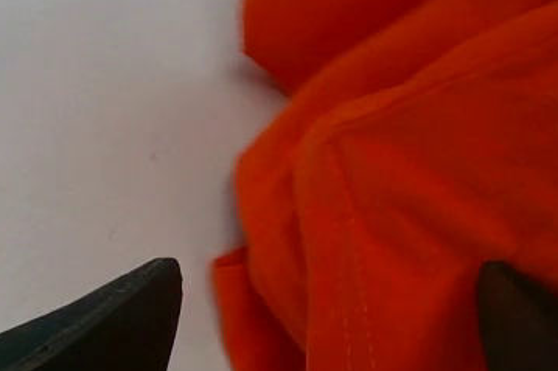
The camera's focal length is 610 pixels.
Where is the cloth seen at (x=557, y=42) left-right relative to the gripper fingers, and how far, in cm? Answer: right 4 cm
